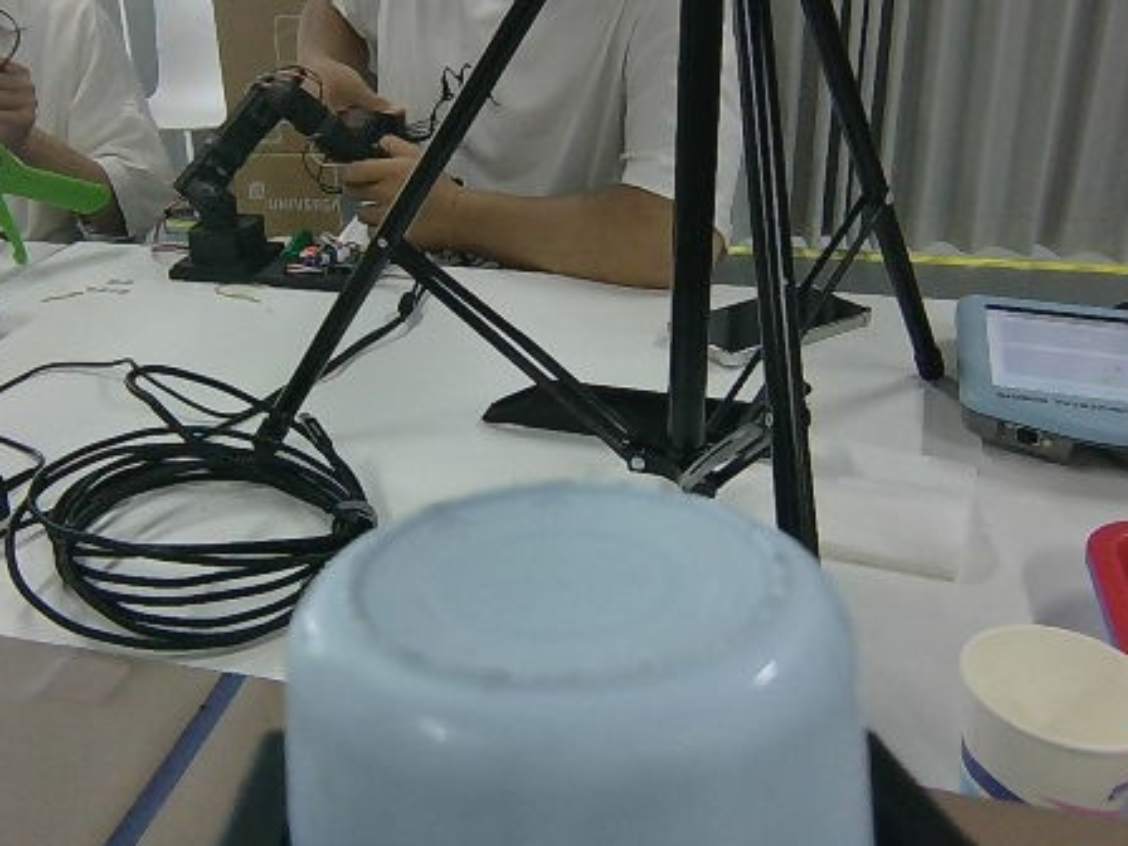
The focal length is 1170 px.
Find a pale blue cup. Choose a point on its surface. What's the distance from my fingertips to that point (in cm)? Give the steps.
Where the fingertips would meet: at (567, 784), depth: about 16.0 cm
Pale blue cup: at (570, 726), depth: about 9.5 cm
Ahead = object depth - fingertip depth = 9.5 - 16.0 = -6.5 cm
Right of the fingertips: about -0.4 cm
Down from the fingertips: about -2.8 cm
Distance = sqrt(ahead^2 + right^2 + down^2) = sqrt((-6.5)^2 + (-0.4)^2 + (-2.8)^2) = 7.1 cm
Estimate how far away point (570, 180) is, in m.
1.272
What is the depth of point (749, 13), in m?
0.506
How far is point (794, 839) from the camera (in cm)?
10.2
